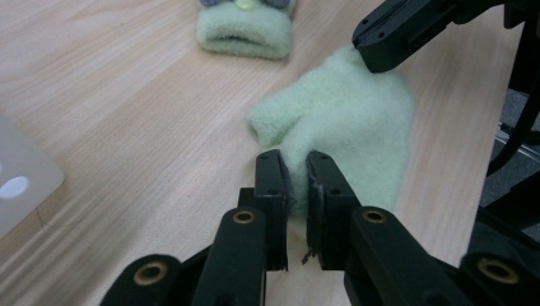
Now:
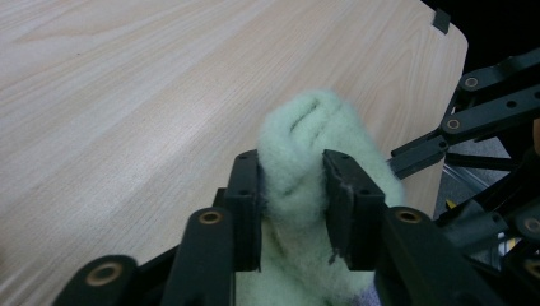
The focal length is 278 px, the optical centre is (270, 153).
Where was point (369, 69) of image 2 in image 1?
hidden
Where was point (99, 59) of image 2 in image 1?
[139, 26]
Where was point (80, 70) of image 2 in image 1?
[123, 37]
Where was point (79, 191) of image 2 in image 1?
[124, 134]
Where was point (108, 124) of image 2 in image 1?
[148, 79]
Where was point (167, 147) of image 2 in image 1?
[200, 97]
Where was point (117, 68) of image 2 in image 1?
[154, 33]
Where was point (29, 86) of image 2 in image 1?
[84, 52]
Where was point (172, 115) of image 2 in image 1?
[204, 69]
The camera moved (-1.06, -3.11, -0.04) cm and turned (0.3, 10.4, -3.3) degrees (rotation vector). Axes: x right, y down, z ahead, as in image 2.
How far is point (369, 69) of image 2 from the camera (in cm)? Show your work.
Same point in image 1: hidden, so can't triangulate
Depth by eye ≈ 24.2 cm
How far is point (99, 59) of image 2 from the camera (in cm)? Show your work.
Same point in image 1: (139, 26)
Lens distortion: small
Corrected for the turn = (139, 26) rotated by (-0.3, -10.4, 3.3) degrees = (80, 4)
Disparity in y = 4 − 59 = -55 px
Pixels from centre = 4 − 153 = -149 px
Depth = (focal length × move down − pixels from centre × move ahead) ÷ disparity = (278 × (-3.11) − (-149) × (-0.04)) ÷ (-55) = (-864.58 − 5.96) ÷ (-55) = -870.54 ÷ (-55) = 15.8 cm
